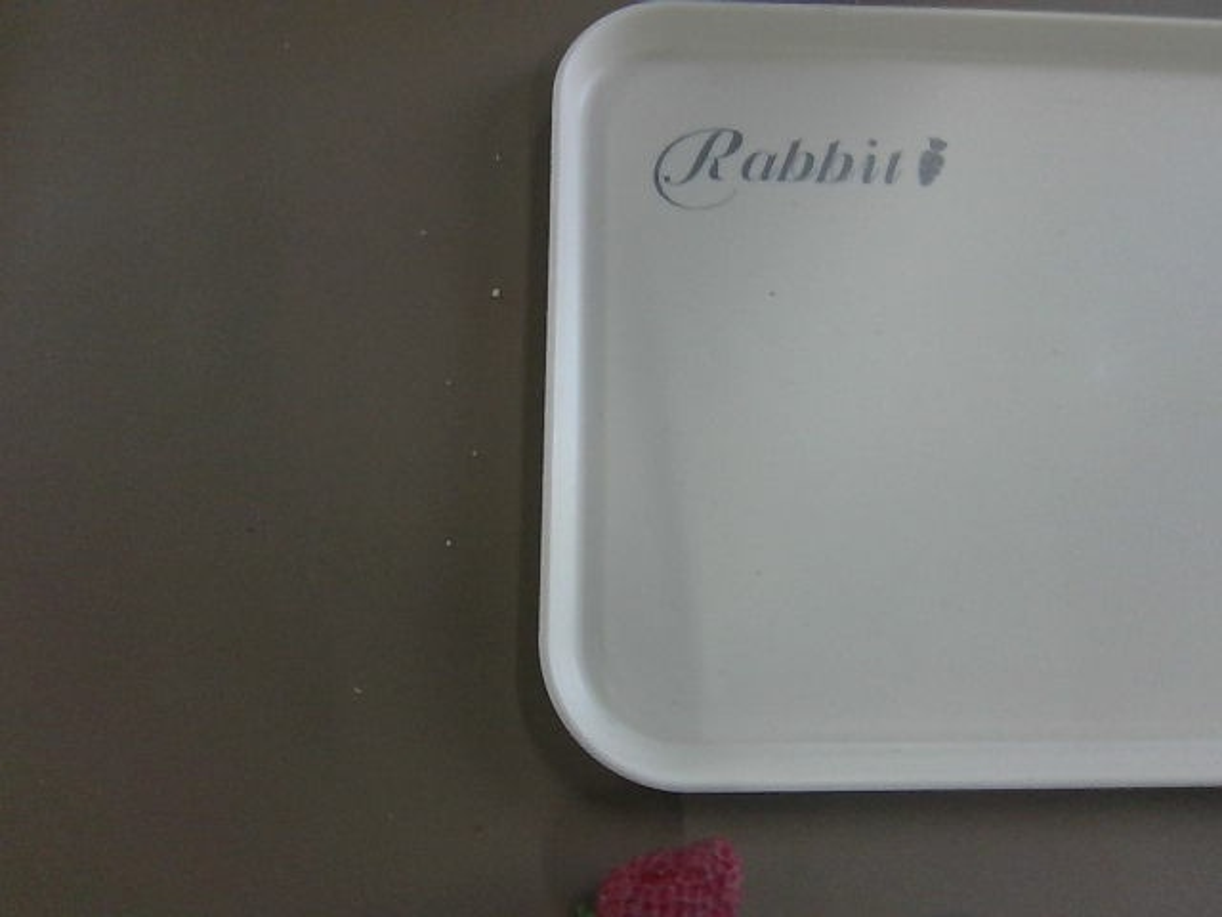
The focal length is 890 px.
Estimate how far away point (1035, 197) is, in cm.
26.1
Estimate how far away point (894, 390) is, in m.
0.243
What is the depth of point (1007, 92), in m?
0.271
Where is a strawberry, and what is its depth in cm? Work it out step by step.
Pixel: (694, 879)
Edge pixels: (606, 877), (741, 877)
Size in pixels = 741 - 606 = 135 px
Actual size: about 3.1 cm
Depth = focal length * actual size / size in pixels = 890 * 3.1 / 135 = 20.4 cm
